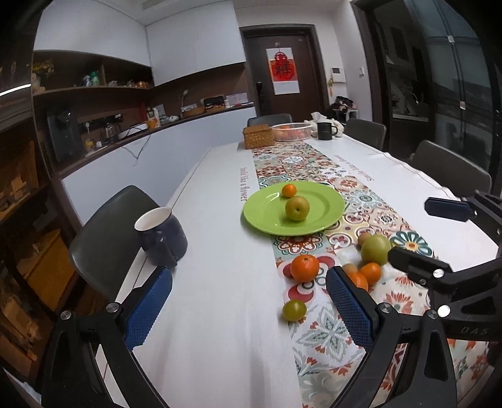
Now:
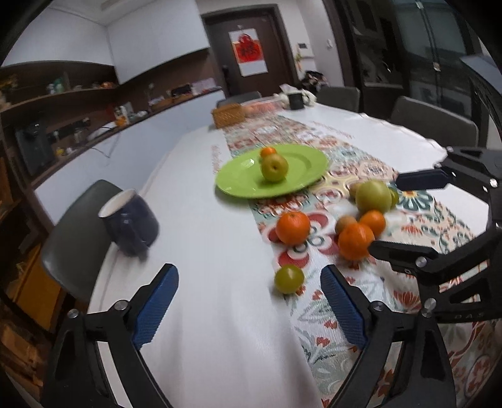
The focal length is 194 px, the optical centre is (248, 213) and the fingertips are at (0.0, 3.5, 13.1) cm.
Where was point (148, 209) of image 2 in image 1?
[180, 228]
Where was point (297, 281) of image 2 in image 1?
[300, 312]
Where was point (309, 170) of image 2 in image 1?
[327, 213]
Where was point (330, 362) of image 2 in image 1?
[314, 377]
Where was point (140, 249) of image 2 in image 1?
[170, 263]
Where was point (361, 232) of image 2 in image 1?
[357, 281]
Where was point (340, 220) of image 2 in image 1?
[344, 266]
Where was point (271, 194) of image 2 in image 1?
[291, 234]
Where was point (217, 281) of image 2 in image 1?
[235, 303]
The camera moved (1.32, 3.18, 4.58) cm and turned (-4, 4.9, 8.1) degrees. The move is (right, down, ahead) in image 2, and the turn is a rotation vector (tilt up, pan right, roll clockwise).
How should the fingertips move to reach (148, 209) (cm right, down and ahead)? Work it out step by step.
Match in image 1: (180, 228)
Lens distortion: too large to triangulate
Estimated depth ≈ 29.1 cm
Right of the camera ≈ -16.7 cm
Down from the camera ≈ -0.7 cm
Offset = (right, down, depth) − fingertips = (-16.7, -0.7, 29.1) − (0.0, 3.5, 13.1) = (-16.7, -4.2, 16.0) cm
Between the fingers? no
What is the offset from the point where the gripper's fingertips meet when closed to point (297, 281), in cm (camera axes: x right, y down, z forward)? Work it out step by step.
Match in image 1: (300, 312)
Lens distortion: too large to triangulate
Estimated depth ≈ 16.6 cm
Right of the camera ≈ 4.5 cm
Down from the camera ≈ 6.2 cm
Offset = (right, down, depth) − fingertips = (4.5, 6.2, 16.6) − (0.0, 3.5, 13.1) = (4.5, 2.7, 3.5) cm
Between the fingers? no
